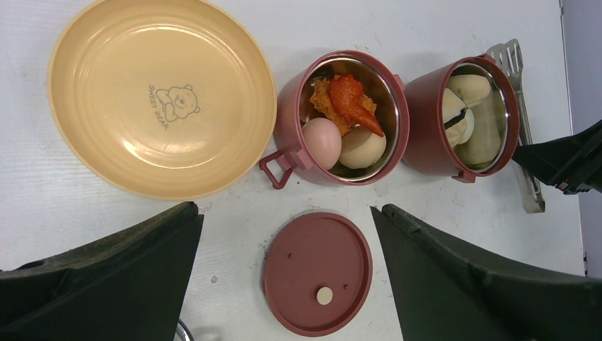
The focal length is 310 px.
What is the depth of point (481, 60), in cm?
37.1
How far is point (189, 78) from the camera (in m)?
0.315
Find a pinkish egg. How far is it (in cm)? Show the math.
Pixel: (320, 131)
Edges: (314, 118), (333, 165)
Size in pixels = √((333 − 314)² + (165 − 118)²) = 51 px
True size ≈ 5.6 cm
Depth = focal length × true size / size in pixels = 310 × 5.6 / 51 = 34.0 cm
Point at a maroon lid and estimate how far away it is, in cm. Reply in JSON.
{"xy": [319, 258], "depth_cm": 37.4}
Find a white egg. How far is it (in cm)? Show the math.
Pixel: (364, 145)
Edges: (342, 140), (379, 158)
Size in pixels = √((379 − 342)² + (158 − 140)²) = 41 px
True size ≈ 4.7 cm
Depth = focal length × true size / size in pixels = 310 × 4.7 / 41 = 35.5 cm
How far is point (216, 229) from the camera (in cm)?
32.8
